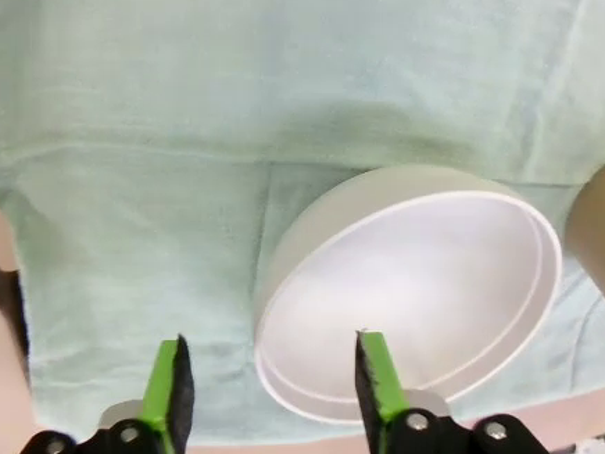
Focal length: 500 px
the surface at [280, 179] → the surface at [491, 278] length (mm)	89
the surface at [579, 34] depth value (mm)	172
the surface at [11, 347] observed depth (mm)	212
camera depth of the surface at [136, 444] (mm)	94
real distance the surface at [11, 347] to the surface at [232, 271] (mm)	119
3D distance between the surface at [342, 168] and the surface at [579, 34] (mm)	113
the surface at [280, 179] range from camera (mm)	185
